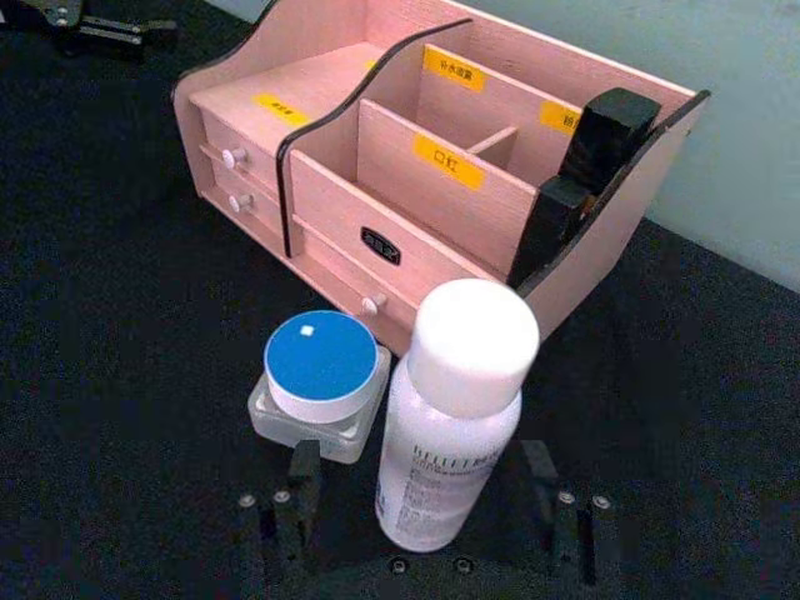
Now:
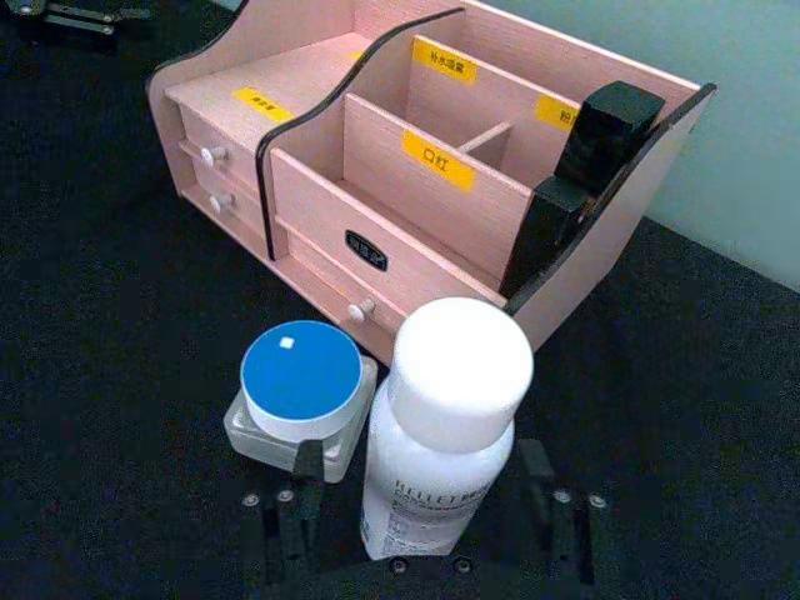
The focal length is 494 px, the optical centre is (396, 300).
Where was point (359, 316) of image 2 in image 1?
[372, 309]
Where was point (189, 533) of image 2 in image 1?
[214, 508]
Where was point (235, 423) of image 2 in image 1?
[258, 405]
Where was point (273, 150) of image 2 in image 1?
[292, 152]
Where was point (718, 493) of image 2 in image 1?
[714, 477]
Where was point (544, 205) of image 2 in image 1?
[548, 202]
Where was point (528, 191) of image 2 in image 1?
[533, 190]
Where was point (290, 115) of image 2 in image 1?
[308, 119]
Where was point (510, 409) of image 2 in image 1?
[518, 378]
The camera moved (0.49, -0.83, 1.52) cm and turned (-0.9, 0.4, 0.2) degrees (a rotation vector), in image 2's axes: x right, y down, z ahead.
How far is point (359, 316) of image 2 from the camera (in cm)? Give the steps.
In image 1: (372, 309)
Lens distortion: small
With the camera's turn undone = (372, 309) rotated by (0.9, -0.4, -0.2) degrees = (369, 301)
Disparity in y = 301 − 316 = -15 px
Pixels from centre = 301 − 300 = 1 px
Depth = (focal length × move down − pixels from centre × move ahead) / disparity = (494 × (-0.83) − 1 × 1.52) / (-15) = (-410.02 − 1.52) / (-15) = -411.54 / (-15) = 27.4 cm
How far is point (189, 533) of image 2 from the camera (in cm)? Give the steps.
In image 1: (214, 508)
Lens distortion: small
With the camera's turn undone = (214, 508) rotated by (0.9, -0.4, -0.2) degrees = (212, 500)
Disparity in y = 500 − 533 = -33 px
Pixels from centre = 500 − 300 = 200 px
Depth = (focal length × move down − pixels from centre × move ahead) / disparity = (494 × (-0.83) − 200 × 1.52) / (-33) = (-410.02 − 304) / (-33) = -714.02 / (-33) = 21.6 cm
